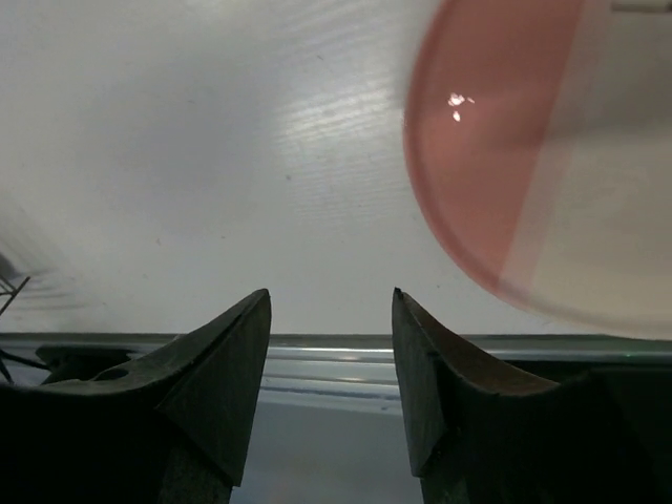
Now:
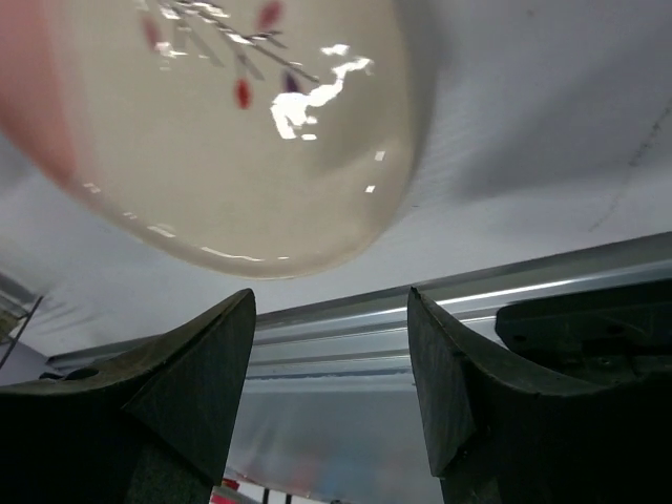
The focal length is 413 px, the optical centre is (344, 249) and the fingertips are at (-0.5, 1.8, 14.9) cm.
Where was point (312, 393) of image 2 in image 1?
[295, 406]
